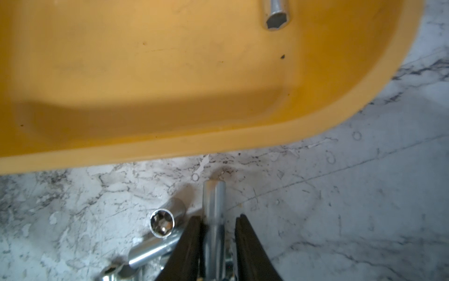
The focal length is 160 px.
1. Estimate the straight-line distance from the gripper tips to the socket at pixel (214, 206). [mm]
Roughly 16 mm.
